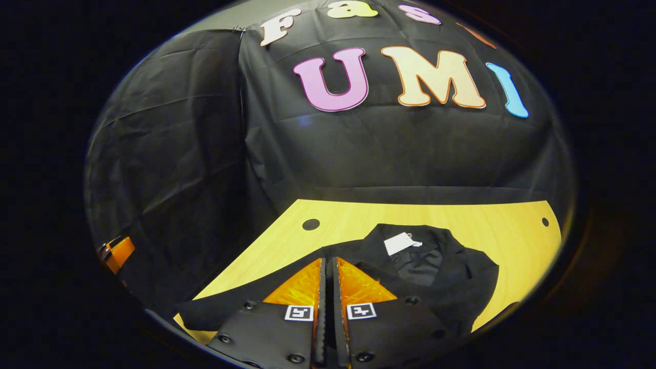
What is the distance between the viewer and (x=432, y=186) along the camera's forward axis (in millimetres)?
619

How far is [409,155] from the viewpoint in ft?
2.00

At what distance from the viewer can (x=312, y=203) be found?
62.4 cm

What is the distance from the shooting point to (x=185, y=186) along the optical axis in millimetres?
594

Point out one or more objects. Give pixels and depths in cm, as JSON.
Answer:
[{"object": "yellow wooden table", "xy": [410, 212], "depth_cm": 43.2}, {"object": "black garment", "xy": [451, 287], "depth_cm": 19.9}]

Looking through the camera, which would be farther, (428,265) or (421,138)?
(421,138)

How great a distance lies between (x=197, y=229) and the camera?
647mm

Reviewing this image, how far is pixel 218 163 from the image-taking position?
2.451 ft

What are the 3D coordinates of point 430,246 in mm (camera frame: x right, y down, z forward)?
(239, 118, 313)

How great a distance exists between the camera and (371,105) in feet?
1.82

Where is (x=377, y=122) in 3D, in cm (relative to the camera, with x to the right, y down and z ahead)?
(21.6, -35.7, 58.9)

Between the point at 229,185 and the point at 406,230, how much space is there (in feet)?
2.89

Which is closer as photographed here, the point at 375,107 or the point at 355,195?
the point at 375,107

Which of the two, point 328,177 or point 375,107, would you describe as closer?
point 375,107

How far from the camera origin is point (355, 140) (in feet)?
2.21

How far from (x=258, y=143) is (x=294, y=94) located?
0.39 meters

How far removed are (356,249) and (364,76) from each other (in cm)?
70.0

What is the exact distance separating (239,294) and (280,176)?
805 mm
